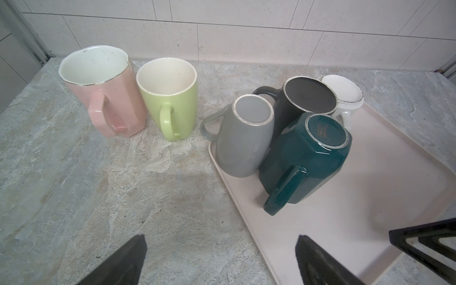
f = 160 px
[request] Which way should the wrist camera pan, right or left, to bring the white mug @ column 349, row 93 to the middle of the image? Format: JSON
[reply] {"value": "right"}
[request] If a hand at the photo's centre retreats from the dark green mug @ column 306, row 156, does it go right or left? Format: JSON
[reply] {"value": "left"}
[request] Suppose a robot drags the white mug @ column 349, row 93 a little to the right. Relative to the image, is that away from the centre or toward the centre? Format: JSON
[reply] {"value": "away from the centre"}
